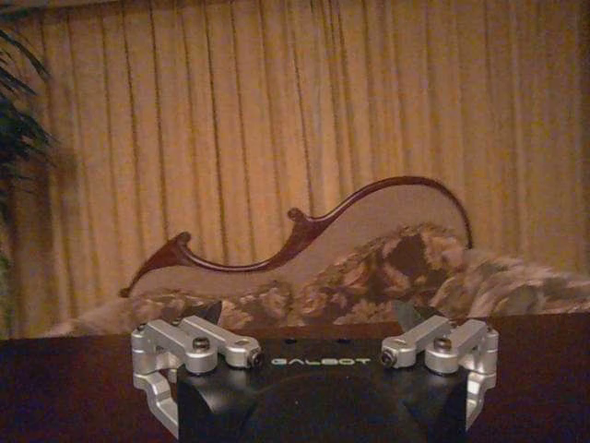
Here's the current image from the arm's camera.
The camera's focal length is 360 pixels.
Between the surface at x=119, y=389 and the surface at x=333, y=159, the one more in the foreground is the surface at x=119, y=389.
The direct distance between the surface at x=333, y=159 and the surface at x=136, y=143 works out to 124 centimetres.
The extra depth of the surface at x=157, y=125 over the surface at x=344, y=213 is 55 centimetres.
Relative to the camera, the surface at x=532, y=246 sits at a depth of 214 centimetres.
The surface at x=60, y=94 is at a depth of 228 centimetres.
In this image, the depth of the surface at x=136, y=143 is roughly 227 centimetres.
